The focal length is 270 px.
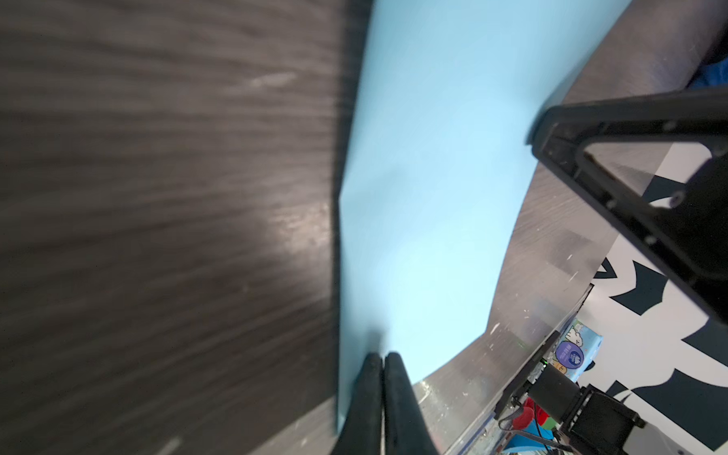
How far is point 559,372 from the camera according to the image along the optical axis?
418mm

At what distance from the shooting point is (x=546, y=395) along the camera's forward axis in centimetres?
40.7

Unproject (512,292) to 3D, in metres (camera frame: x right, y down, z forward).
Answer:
(0.102, 0.041, 0.180)

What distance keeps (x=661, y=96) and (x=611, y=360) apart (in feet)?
2.598

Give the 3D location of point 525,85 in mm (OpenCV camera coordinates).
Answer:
(47, -39, 75)

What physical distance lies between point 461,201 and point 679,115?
63 millimetres

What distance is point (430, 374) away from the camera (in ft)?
0.473

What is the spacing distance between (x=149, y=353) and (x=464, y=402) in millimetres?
261

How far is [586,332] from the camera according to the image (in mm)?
539

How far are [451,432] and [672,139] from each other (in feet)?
0.906

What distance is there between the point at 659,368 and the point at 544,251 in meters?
0.659

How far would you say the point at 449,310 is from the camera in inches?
4.58

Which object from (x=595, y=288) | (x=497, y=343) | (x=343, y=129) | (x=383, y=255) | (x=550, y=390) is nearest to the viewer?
(x=343, y=129)

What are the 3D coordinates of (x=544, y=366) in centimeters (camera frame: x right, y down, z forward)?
(29.1, 20.7, 42.6)

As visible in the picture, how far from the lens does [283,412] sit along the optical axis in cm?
8.0

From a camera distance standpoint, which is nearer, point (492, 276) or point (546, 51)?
point (546, 51)

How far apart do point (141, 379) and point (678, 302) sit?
0.801 m

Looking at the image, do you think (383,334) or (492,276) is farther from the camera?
(492,276)

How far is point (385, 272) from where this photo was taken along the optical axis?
0.077m

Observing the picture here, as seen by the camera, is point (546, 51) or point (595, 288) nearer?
point (546, 51)

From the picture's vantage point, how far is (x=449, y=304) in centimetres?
11.4

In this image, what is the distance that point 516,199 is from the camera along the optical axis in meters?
0.108

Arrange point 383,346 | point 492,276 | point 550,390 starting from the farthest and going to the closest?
point 550,390
point 492,276
point 383,346
